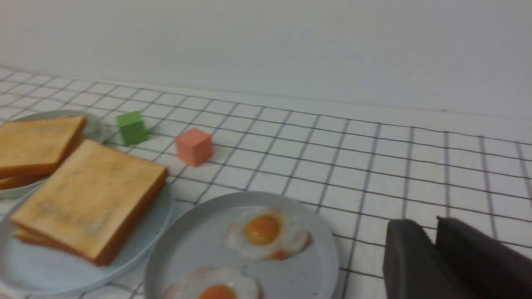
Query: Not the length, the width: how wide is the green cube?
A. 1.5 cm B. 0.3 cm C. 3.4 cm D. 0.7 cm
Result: C
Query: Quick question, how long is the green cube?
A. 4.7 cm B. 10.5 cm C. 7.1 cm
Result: A
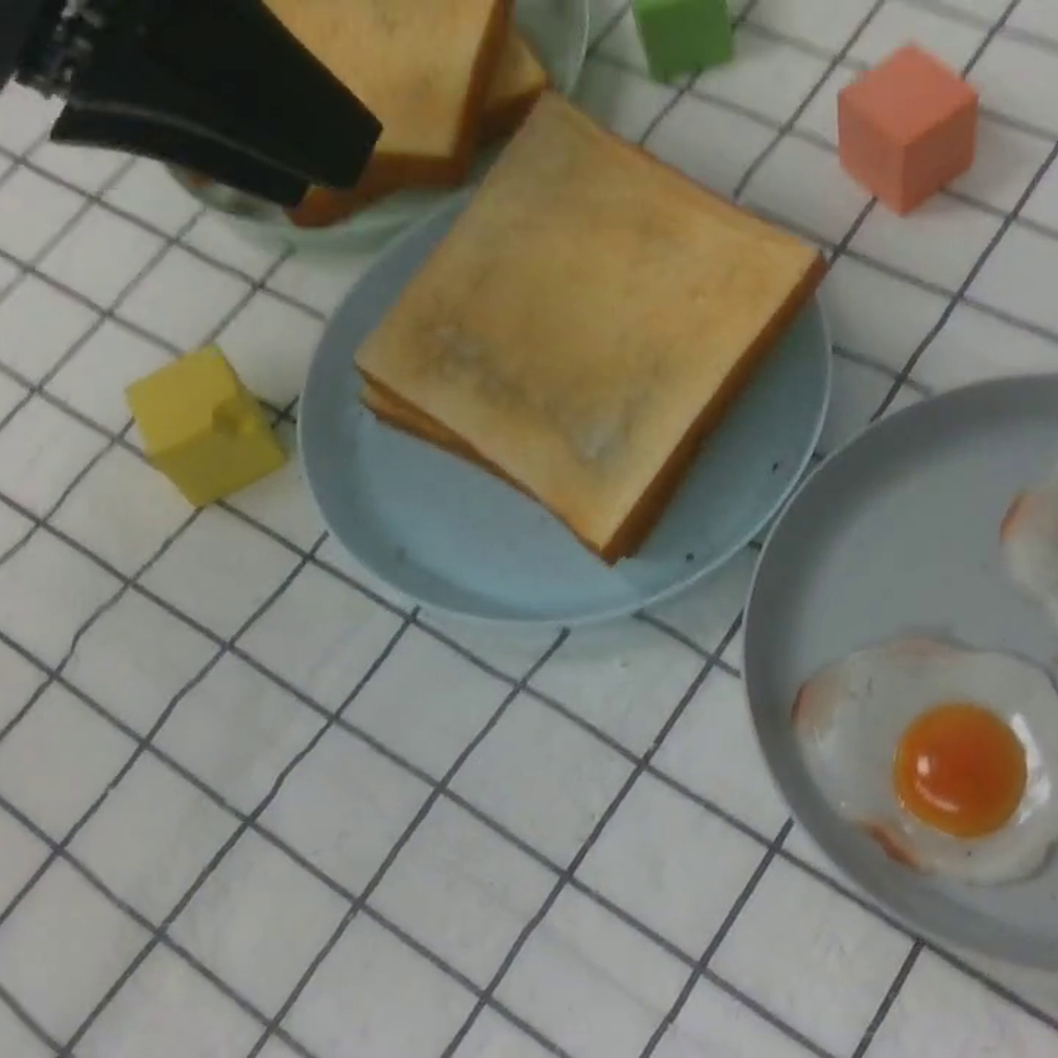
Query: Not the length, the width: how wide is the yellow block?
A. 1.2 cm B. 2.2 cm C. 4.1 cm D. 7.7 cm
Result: C
